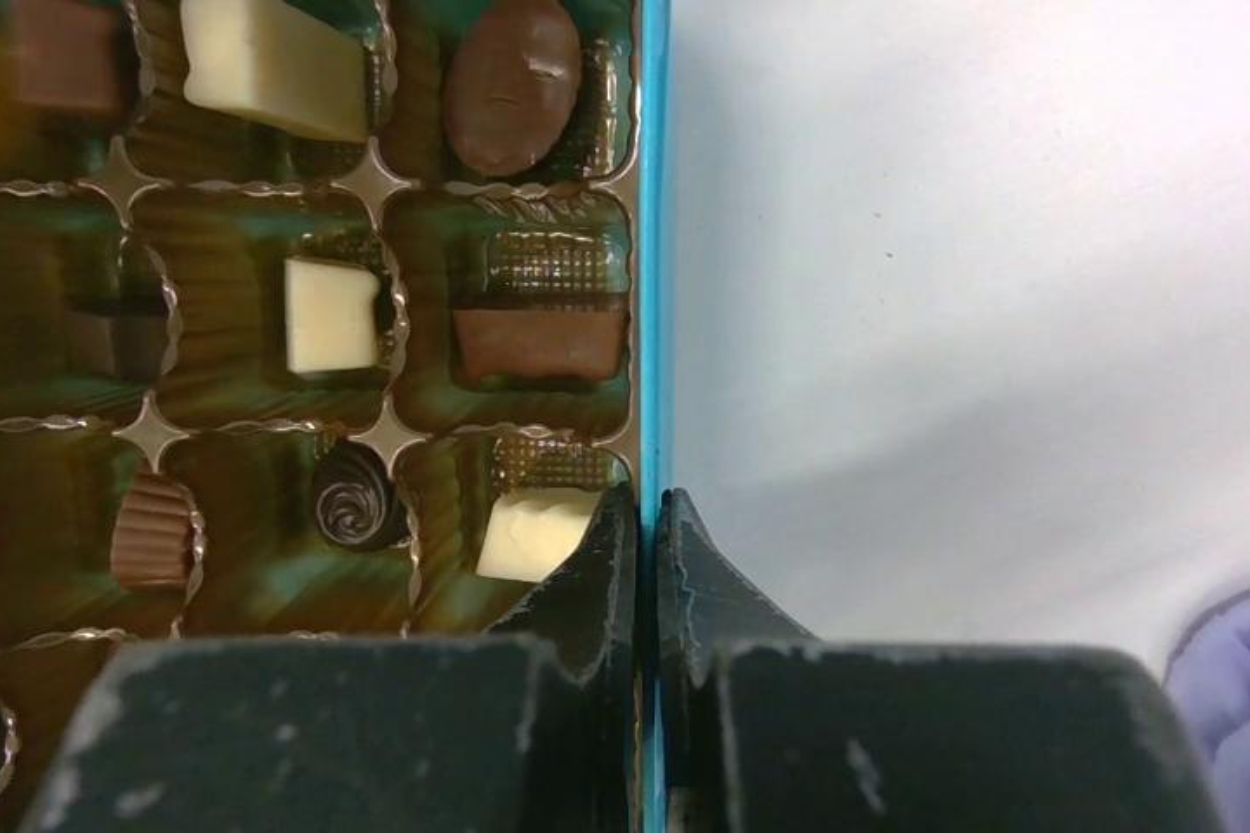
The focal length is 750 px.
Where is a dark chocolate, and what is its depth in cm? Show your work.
Pixel: (511, 91)
Endpoints: (445, 88), (577, 88)
Size in the image = 577 - 445 = 132 px
Physical size ≈ 2.7 cm
Depth = focal length · physical size / size in the image = 750 · 2.7 / 132 = 15.3 cm
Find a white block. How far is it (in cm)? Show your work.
Pixel: (275, 73)
Endpoints: (190, 71), (363, 71)
Size in the image = 363 - 190 = 173 px
Physical size ≈ 3.1 cm
Depth = focal length · physical size / size in the image = 750 · 3.1 / 173 = 13.4 cm
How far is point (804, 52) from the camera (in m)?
0.164
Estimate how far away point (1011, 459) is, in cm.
18.0
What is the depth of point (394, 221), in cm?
15.1
